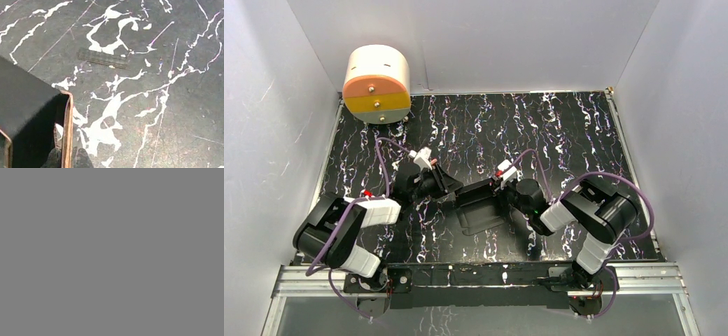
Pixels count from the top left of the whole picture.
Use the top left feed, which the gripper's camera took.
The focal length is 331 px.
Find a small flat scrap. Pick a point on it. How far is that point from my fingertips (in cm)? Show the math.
Where the fingertips would meet: at (68, 155), depth ≈ 14.9 cm
Small flat scrap: at (101, 58), depth ≈ 19.6 cm
Ahead = object depth - fingertip depth = 19.6 - 14.9 = 4.7 cm
Right of the fingertips ≈ 1.8 cm
Down from the fingertips ≈ -5.2 cm
Total distance = √(ahead² + right² + down²) = √(4.7² + 1.8² + (-5.2)²) = 7.2 cm
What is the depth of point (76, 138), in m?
0.178
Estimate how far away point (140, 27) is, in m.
0.208
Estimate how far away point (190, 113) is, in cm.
18.9
